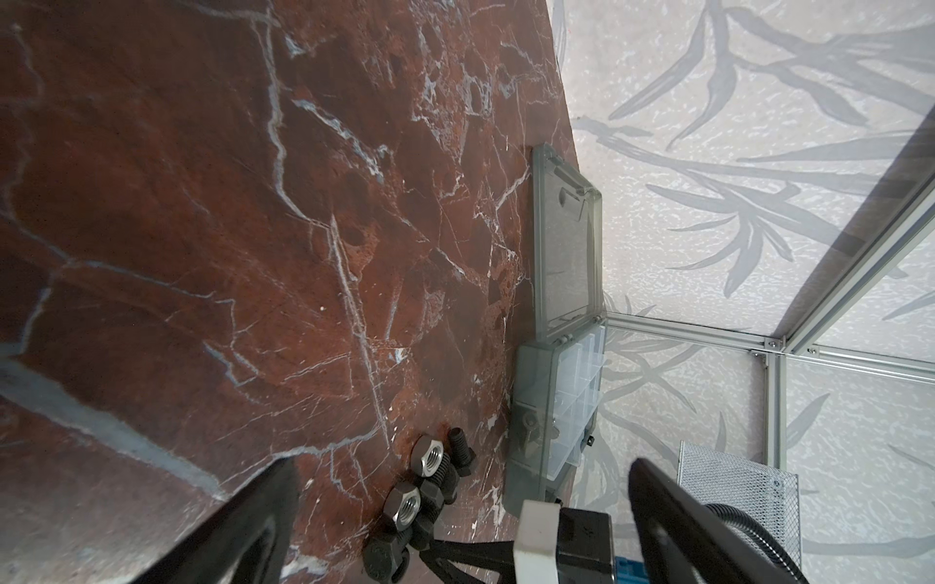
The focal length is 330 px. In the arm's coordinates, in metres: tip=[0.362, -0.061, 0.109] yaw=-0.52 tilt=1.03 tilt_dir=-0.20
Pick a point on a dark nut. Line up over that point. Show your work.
Dark nut: at (401, 507)
Going straight down, the gripper lands at: (273, 389)
Offset right in the image ~ 0.064 m
Offset up in the image ~ -0.102 m
Image right, in the arm's axes = (cos(yaw), sin(yaw)) = (cos(-0.52), sin(-0.52)) = (0.868, -0.497)
Image up, in the arm's axes = (-sin(yaw), cos(yaw)) = (0.497, 0.868)
Move = offset right * image right + offset up * image up = 0.064 * (0.868, -0.497) + (-0.102) * (0.497, 0.868) = (0.005, -0.120) m
New position = tip + move = (0.362, -0.061) + (0.005, -0.120) = (0.367, -0.181) m
Length of the move = sqrt(0.005**2 + (-0.120)**2) = 0.120 m
Lined up before the move (within 0.02 m)? 0.120 >= 0.02, so no
